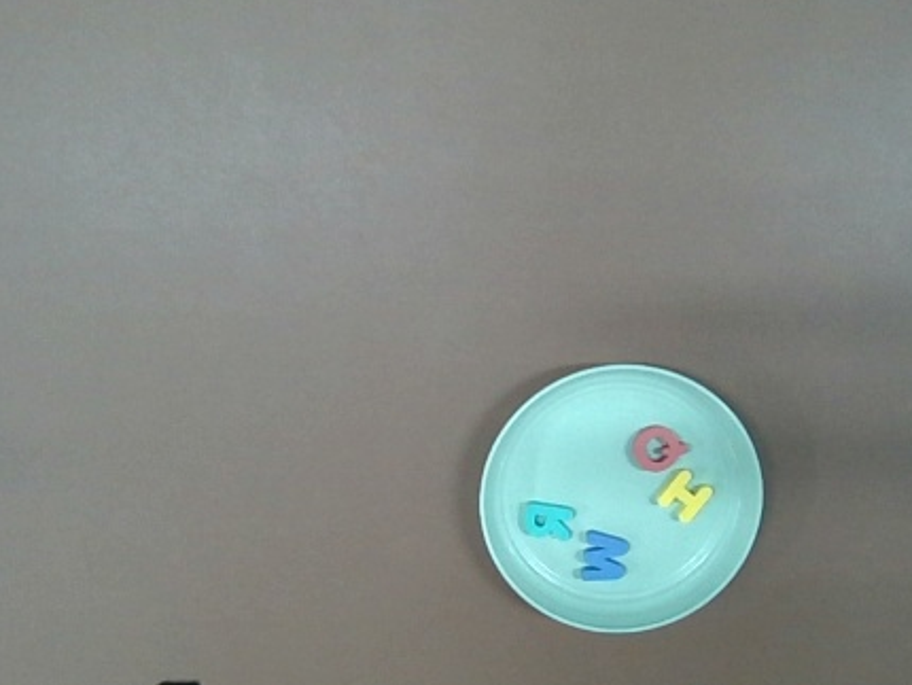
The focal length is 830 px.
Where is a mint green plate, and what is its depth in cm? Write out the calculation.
Location: (580, 529)
Endpoints: (480, 498), (762, 498)
Apparent span = 762 - 480 = 282 px
True span ~ 20.0 cm
Distance from the camera = focal length * true span / apparent span = 830 * 20.0 / 282 = 58.9 cm
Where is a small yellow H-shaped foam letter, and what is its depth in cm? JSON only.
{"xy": [677, 490], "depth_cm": 59.5}
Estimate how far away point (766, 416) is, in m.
0.595
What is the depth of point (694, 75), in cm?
54.3
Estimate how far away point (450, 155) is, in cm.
55.3
